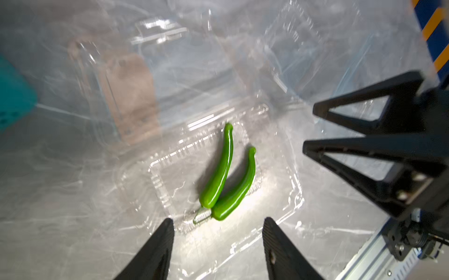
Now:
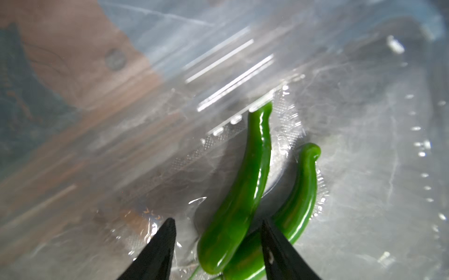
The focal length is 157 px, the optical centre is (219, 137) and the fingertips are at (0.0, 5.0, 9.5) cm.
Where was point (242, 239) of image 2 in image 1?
[223, 192]
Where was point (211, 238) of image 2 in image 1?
[207, 188]
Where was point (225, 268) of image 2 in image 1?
[214, 208]
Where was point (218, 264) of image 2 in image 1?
[211, 201]
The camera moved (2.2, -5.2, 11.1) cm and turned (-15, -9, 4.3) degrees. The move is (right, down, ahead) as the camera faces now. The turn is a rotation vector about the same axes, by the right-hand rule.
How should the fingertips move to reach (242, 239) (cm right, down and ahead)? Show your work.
Match in image 1: (223, 192)
Lens distortion: small
Corrected for the turn = (223, 192) rotated by (15, 9, -4.3) degrees = (250, 148)
Parallax in y = 148 - 239 = -91 px
Pixels from centre = 148 - 137 = 11 px
Depth = (focal length * move down - pixels from centre * move ahead) / parallax = (157 * (-5.2) - 11 * 11.1) / (-91) = (-816.4 - 122.1) / (-91) = -938.5 / (-91) = 10.3 cm
Right of the camera ≈ 1.5 cm
Down from the camera ≈ 6.3 cm
From the fingertips = (right, down, depth) - fingertips = (1.5, 6.3, 10.3) - (0.0, 5.0, 9.5) = (1.5, 1.3, 0.8) cm
Would the fingertips close on that exact spot? maybe
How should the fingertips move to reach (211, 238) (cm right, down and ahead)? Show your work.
Match in image 1: (207, 188)
Lens distortion: small
Corrected for the turn = (207, 188) rotated by (15, 9, -4.3) degrees = (234, 145)
Parallax in y = 145 - 238 = -93 px
Pixels from centre = 145 - 137 = 8 px
Depth = (focal length * move down - pixels from centre * move ahead) / parallax = (157 * (-5.2) - 8 * 11.1) / (-93) = (-816.4 - 88.8) / (-93) = -905.2 / (-93) = 9.7 cm
Right of the camera ≈ -0.5 cm
Down from the camera ≈ 5.8 cm
From the fingertips = (right, down, depth) - fingertips = (-0.5, 5.8, 9.7) - (0.0, 5.0, 9.5) = (-0.5, 0.8, 0.2) cm
Would the fingertips close on that exact spot? yes
